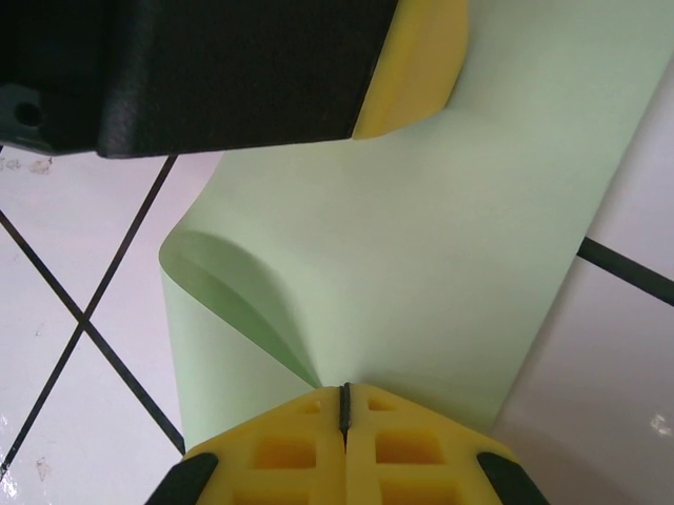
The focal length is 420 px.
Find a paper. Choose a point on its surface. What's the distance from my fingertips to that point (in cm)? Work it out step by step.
Where the fingertips would meet: pixel (345, 410), depth ≈ 9.3 cm
Paper: pixel (396, 262), depth ≈ 9.7 cm
Ahead = object depth − fingertip depth = 9.7 − 9.3 = 0.4 cm
Right of the fingertips ≈ 1.2 cm
Down from the fingertips ≈ -3.3 cm
Straight-line distance = √(ahead² + right² + down²) = √(0.4² + 1.2² + (-3.3)²) = 3.5 cm
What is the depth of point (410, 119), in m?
0.08
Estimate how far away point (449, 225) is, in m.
0.09
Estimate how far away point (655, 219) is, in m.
0.08
